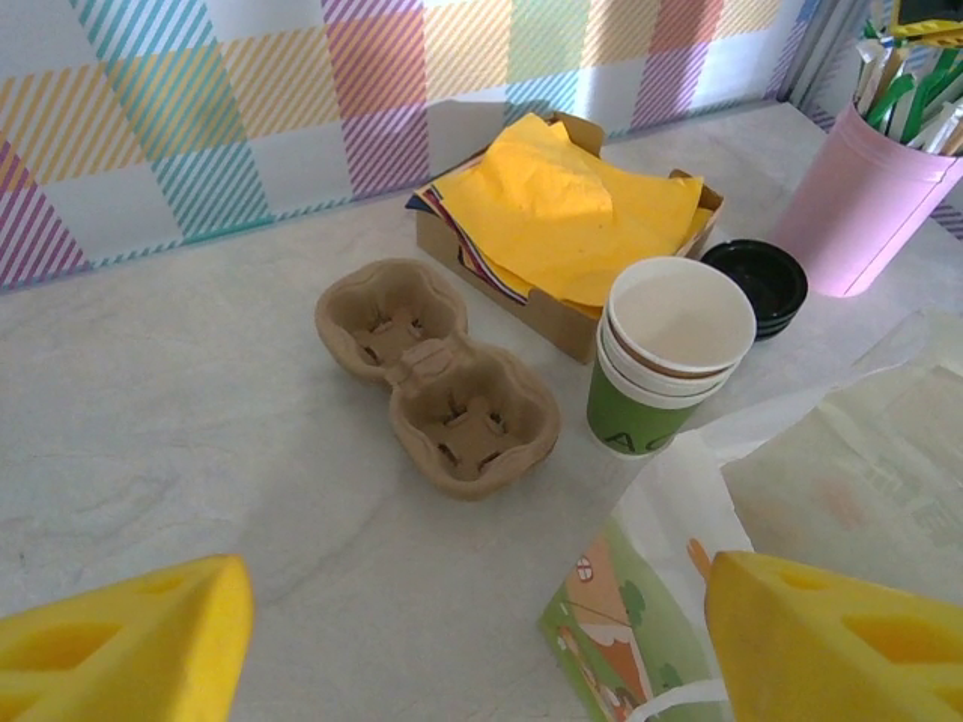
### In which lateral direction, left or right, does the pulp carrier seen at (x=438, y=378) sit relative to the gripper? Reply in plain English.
Left.

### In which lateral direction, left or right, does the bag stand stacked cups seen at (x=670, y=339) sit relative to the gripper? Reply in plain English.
Right.

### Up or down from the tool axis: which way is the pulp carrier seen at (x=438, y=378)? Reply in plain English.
You'd move down.

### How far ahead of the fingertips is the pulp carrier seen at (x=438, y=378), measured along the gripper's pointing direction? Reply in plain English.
Roughly 12.3 inches ahead of the tips.

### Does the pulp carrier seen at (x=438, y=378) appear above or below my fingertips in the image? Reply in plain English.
In the image, the pulp carrier seen at (x=438, y=378) is above the fingertips.

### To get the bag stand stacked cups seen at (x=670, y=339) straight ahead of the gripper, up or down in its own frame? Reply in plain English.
Move the gripper down.

